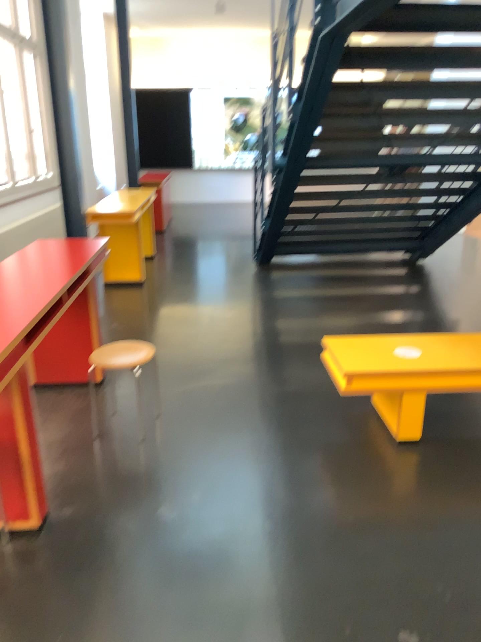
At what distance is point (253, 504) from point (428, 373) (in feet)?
3.63

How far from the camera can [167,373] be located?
3.78m

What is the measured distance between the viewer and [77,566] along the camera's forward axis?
2049 mm

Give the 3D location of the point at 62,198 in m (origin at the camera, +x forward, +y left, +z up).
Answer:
(4.43, 1.48, 0.97)

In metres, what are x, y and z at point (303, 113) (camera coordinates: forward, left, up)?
(3.67, -0.44, 1.39)

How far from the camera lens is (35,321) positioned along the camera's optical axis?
2.17m

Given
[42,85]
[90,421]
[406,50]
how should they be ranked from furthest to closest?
[42,85] > [406,50] > [90,421]

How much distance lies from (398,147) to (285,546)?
355 centimetres

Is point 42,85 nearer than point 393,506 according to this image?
No

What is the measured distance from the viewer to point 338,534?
221cm

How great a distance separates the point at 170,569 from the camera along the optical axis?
2.04 meters

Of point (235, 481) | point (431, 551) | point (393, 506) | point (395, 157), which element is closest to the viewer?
point (431, 551)

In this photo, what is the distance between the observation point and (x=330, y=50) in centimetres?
304

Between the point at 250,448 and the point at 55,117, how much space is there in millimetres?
3149

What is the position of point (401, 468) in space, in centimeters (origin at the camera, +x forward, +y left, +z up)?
(265, -81, -77)

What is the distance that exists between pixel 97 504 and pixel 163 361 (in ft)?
5.46

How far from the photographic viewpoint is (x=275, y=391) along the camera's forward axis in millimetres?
3508

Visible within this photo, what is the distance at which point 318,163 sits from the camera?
4.77 m

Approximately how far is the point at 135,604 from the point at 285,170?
356cm

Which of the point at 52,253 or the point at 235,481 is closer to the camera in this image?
the point at 235,481

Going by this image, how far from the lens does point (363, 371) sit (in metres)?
2.72

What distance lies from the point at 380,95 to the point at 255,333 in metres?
2.08

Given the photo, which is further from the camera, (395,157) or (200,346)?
(395,157)
